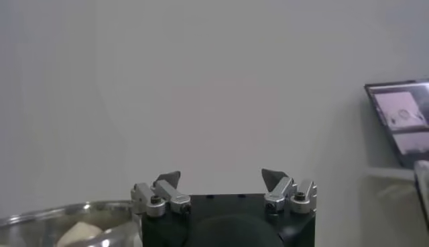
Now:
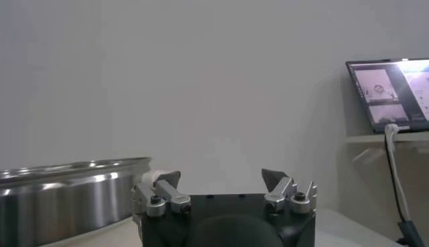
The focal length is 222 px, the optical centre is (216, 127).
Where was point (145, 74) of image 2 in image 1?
[149, 104]
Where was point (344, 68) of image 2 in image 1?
[362, 91]
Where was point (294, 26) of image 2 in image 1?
[306, 48]
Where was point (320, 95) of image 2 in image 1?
[336, 121]
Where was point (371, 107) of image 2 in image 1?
[395, 136]
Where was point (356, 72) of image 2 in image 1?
[376, 96]
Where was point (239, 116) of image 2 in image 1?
[248, 146]
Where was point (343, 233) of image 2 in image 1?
out of view
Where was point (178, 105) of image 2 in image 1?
[183, 135]
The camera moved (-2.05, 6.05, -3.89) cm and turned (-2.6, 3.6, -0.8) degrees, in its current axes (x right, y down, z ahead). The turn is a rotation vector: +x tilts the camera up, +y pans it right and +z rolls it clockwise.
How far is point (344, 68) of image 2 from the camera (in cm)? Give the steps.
Match in image 1: (362, 91)
Lens distortion: small
Without the rotation = (362, 91) rotated by (2.6, -3.6, 0.8) degrees = (344, 84)
Disparity in y = 84 - 68 = 16 px
Pixels from centre = 84 - 127 = -43 px
Depth = (focal length × move down - pixels from centre × move ahead) / disparity = (222 × 6.05 - (-43) × (-3.89)) / 16 = (1343.1 - 167.27) / 16 = 1175.83 / 16 = 73.5 cm
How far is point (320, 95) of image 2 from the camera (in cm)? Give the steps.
Match in image 1: (336, 121)
Lens distortion: small
Without the rotation = (336, 121) rotated by (2.6, -3.6, 0.8) degrees = (319, 113)
Disparity in y = 113 - 95 = 18 px
Pixels from centre = 113 - 127 = -14 px
Depth = (focal length × move down - pixels from centre × move ahead) / disparity = (222 × 6.05 - (-14) × (-3.89)) / 18 = (1343.1 - 54.46) / 18 = 1288.64 / 18 = 71.6 cm
